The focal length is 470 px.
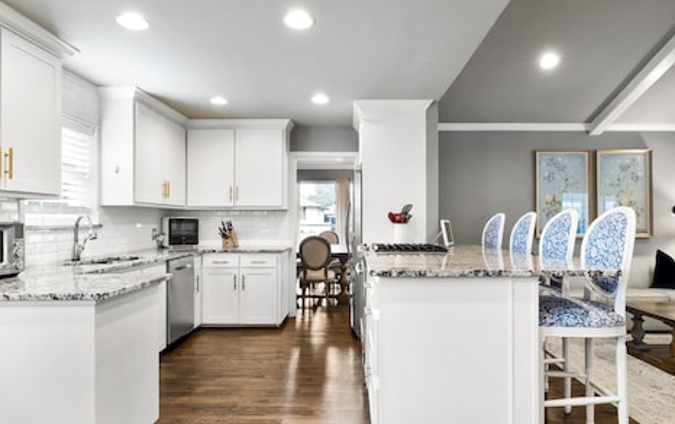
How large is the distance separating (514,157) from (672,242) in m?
2.17

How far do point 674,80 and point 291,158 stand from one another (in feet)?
13.7

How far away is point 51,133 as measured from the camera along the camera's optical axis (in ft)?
9.35

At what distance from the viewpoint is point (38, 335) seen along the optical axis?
1.93 m

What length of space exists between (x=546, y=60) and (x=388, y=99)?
161cm

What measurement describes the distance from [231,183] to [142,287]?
305cm

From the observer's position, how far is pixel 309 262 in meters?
6.10

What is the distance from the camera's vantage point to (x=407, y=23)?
2.72 m

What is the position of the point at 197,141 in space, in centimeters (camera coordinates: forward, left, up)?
(524, 152, 77)

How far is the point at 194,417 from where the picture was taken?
2700mm

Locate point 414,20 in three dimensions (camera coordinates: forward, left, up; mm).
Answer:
(2687, -444, 1083)

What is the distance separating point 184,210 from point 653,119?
563cm

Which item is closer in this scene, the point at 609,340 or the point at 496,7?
the point at 496,7

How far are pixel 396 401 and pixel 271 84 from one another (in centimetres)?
282

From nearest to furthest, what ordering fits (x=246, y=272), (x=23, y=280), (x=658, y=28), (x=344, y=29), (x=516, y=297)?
1. (x=516, y=297)
2. (x=23, y=280)
3. (x=344, y=29)
4. (x=658, y=28)
5. (x=246, y=272)

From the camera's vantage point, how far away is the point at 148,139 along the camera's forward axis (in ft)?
14.3

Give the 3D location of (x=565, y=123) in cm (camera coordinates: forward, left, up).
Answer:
(560, -277, 107)

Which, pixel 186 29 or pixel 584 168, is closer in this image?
pixel 186 29

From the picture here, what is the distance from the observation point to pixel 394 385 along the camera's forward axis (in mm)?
2016

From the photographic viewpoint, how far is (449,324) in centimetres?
201

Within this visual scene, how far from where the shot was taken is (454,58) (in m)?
3.27

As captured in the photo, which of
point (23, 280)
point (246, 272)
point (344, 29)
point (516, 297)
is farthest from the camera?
point (246, 272)

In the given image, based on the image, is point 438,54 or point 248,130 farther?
point 248,130
